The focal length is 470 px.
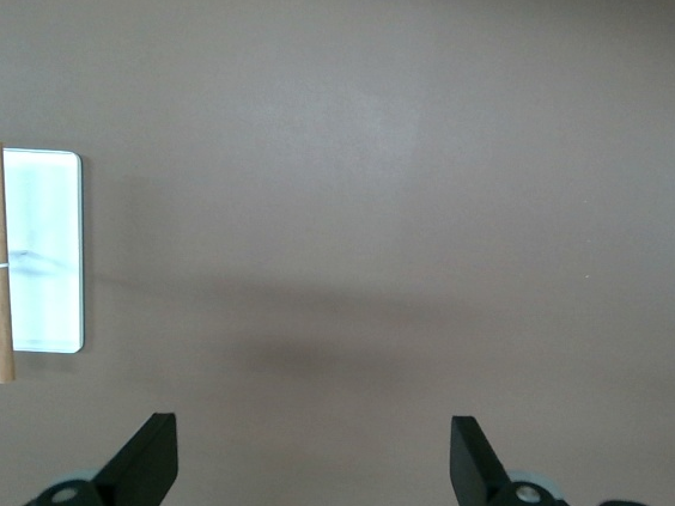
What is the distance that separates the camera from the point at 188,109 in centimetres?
52.4

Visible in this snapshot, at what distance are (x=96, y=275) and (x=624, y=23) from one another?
667 mm

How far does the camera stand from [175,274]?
549 mm

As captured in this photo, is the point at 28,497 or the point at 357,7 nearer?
the point at 357,7

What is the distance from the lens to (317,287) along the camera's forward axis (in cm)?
54.7

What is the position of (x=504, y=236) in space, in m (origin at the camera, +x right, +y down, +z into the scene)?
(0.194, -0.019, 0.535)

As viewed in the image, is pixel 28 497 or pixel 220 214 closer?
pixel 220 214

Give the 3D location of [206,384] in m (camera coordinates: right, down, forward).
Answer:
(-0.159, 0.160, 0.566)

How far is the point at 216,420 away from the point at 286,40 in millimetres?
455

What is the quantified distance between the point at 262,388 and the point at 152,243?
21.6cm

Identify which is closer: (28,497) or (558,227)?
(558,227)

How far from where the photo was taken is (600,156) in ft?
1.706

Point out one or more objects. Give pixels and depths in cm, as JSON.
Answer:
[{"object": "rack", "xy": [0, 220], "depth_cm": 44.5}]

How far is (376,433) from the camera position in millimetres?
569

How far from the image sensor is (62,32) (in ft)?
1.693

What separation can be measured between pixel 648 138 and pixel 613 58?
0.324ft

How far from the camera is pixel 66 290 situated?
54.7 cm

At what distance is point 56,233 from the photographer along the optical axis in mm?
538
